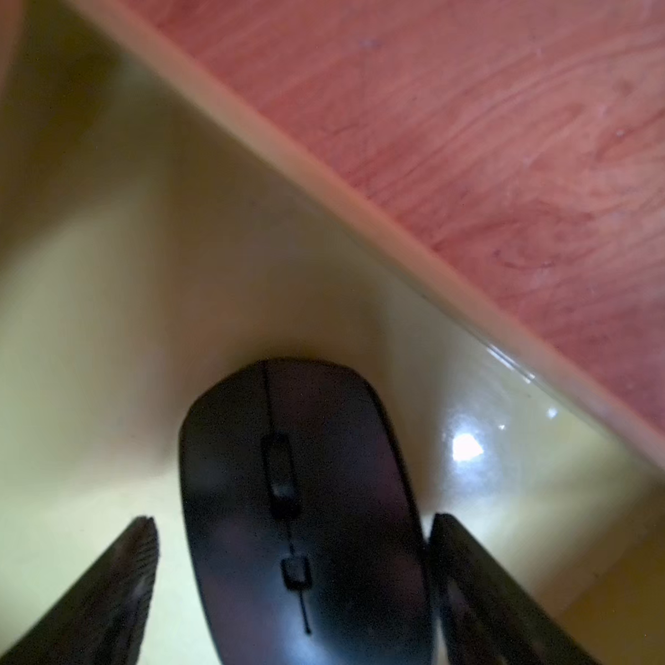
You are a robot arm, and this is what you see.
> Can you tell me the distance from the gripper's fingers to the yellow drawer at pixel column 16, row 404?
About 96 millimeters
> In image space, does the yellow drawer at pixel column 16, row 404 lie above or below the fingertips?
Above
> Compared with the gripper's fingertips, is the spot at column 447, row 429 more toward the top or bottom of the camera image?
Top
